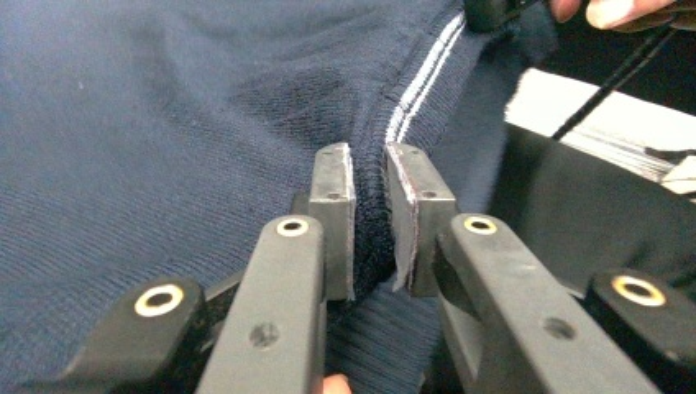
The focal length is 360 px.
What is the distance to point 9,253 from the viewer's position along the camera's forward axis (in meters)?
0.127

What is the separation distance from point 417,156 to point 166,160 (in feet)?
0.365

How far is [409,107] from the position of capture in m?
0.138

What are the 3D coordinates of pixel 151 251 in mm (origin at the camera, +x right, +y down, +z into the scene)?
(-71, 20, 129)

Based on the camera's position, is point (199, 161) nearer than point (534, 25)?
Yes

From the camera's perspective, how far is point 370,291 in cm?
11.2

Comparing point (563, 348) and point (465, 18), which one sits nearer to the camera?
point (563, 348)

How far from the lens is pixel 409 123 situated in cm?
13.8

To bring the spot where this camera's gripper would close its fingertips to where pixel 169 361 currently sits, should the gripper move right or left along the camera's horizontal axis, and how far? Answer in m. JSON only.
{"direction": "left", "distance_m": 0.030}

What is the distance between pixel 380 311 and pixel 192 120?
122 millimetres

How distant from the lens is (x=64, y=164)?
15.4cm

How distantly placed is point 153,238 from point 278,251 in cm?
8.7

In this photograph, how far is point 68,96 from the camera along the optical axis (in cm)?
17.5

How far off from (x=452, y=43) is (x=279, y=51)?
0.296 feet

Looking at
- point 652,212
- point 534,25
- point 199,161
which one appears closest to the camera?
point 199,161

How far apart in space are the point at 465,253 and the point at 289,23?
0.190 metres

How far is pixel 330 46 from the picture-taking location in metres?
0.180

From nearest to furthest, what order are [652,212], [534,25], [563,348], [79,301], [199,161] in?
[563,348] → [79,301] → [199,161] → [534,25] → [652,212]

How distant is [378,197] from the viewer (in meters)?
0.117

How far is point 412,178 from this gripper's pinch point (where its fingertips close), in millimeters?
19

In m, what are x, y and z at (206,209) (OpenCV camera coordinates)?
(-0.055, 0.005, 0.138)

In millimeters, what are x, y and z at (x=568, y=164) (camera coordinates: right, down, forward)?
(190, -28, 305)

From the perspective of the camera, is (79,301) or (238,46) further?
(238,46)

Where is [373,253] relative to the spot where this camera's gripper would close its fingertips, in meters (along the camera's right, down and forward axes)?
(0.003, 0.022, 0.004)

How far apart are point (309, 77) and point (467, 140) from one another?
3.20 inches

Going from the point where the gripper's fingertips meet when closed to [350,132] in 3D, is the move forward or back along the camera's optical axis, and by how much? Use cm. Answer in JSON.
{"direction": "forward", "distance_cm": 2.9}

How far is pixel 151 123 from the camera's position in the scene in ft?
0.549
